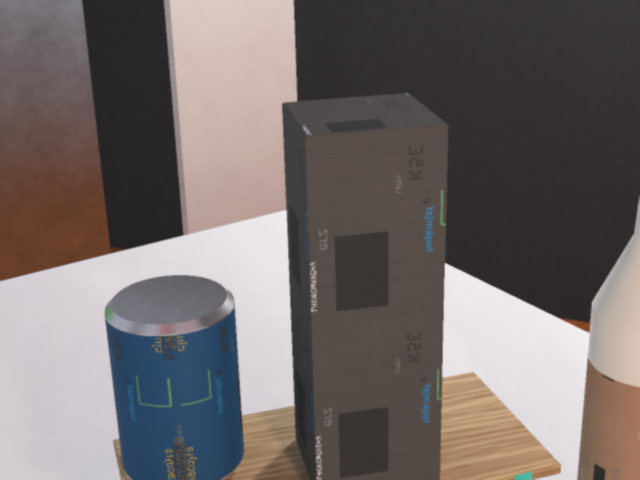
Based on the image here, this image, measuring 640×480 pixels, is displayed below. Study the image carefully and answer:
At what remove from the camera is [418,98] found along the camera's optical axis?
2.829 metres

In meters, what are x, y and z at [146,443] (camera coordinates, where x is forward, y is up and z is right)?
(0.562, -0.116, -0.099)

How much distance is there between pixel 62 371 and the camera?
37.98 inches

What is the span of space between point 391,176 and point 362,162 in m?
0.017

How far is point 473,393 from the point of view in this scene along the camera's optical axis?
67.2 centimetres

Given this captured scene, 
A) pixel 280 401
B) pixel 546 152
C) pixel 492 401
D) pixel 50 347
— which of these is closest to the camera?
pixel 492 401

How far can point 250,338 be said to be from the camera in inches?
40.11

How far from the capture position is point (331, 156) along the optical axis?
1.606ft

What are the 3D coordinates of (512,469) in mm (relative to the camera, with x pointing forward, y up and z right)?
(590, -137, 115)

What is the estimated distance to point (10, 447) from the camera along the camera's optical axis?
0.845 m

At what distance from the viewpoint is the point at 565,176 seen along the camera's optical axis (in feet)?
8.970

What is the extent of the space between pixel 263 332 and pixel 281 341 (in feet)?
0.094

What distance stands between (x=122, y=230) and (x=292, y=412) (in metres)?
2.876

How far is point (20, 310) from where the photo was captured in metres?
1.095

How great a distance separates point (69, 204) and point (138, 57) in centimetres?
107.2

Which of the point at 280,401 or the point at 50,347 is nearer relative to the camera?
the point at 280,401

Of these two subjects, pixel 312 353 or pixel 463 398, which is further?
pixel 463 398
